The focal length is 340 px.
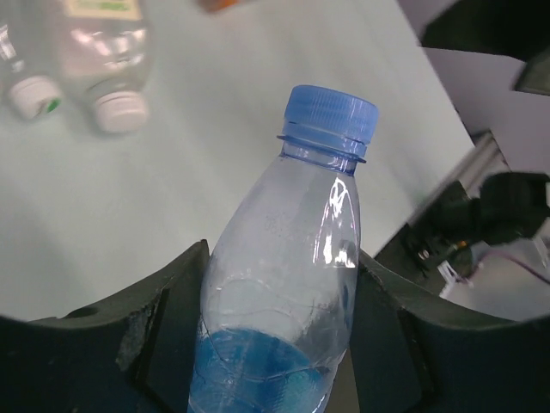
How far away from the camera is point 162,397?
0.092m

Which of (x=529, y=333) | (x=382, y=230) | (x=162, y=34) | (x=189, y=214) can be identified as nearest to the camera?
(x=529, y=333)

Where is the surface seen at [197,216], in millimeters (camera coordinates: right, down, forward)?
(-81, 7, 336)

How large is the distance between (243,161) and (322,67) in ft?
0.687

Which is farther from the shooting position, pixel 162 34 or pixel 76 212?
pixel 162 34

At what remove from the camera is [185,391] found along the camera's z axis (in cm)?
11.1

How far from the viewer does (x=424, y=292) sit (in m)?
0.086

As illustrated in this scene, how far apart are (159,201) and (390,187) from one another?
337mm

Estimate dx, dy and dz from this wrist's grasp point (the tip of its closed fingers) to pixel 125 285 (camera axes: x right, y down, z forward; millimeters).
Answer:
(-130, 48, 139)

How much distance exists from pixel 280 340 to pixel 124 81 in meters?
0.253

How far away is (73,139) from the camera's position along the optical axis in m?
0.291

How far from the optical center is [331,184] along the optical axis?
0.113 meters

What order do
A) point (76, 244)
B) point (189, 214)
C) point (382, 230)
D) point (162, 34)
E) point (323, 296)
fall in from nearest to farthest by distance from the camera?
point (323, 296) → point (76, 244) → point (189, 214) → point (162, 34) → point (382, 230)

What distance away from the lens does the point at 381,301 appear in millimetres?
86

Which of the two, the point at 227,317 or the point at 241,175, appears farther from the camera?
the point at 241,175

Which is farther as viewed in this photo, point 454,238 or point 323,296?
point 454,238

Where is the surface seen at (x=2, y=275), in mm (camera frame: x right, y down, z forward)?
(-205, 49, 247)

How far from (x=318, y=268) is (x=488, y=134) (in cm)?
75.5

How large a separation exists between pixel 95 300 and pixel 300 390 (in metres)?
0.230

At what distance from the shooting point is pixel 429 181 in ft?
1.824

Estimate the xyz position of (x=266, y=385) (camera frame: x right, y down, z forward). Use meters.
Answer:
(-0.003, 0.055, 0.103)

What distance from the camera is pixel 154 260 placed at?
305 millimetres

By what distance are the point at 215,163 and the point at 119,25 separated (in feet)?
0.490

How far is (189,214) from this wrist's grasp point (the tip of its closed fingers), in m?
0.202

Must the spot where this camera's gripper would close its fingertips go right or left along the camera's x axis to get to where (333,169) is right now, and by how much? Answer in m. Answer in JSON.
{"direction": "right", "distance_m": 0.020}

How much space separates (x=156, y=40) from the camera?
0.354 meters

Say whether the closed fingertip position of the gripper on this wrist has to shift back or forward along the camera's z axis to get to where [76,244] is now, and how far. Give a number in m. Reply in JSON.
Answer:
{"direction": "forward", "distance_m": 0.126}
